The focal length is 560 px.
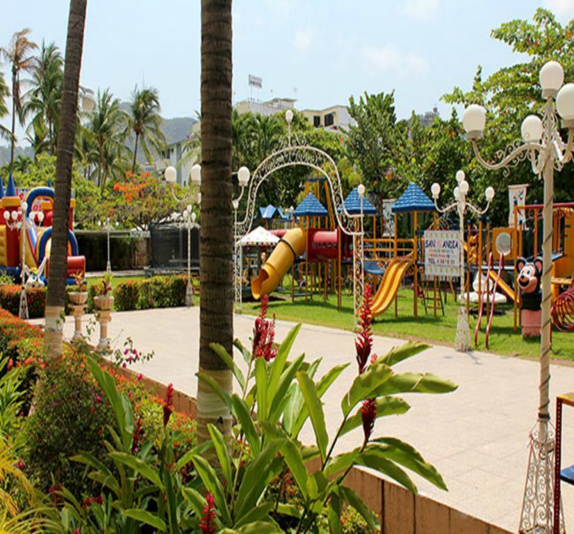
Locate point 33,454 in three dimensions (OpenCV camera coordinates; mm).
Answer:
(-1507, 1111, 3348)

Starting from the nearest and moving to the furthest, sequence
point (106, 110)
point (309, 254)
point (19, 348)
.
point (19, 348)
point (309, 254)
point (106, 110)

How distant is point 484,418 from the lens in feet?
18.6

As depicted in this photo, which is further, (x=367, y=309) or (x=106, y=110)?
(x=106, y=110)

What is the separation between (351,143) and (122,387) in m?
25.1

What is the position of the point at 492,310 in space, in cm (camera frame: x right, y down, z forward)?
(374, 79, 1028)

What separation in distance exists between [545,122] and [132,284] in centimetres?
1368

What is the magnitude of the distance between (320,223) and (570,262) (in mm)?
9018

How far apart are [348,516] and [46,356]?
4.01 meters

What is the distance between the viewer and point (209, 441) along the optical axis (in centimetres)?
238

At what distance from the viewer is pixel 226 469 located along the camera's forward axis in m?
2.17

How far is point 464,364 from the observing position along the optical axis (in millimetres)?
8211

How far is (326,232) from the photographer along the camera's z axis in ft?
52.7

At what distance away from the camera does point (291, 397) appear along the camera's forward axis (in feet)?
8.29

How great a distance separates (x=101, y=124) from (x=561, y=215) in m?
39.6

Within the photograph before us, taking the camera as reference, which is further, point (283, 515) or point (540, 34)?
point (540, 34)

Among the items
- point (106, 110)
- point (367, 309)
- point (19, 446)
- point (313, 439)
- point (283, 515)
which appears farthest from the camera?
point (106, 110)

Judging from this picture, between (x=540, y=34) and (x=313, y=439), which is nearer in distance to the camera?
(x=313, y=439)

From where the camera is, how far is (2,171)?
4062 cm

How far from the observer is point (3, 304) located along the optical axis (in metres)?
14.0

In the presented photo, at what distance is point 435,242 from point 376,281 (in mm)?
5081

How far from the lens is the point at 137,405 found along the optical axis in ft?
12.0

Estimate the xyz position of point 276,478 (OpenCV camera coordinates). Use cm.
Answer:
(-6, 110, 295)
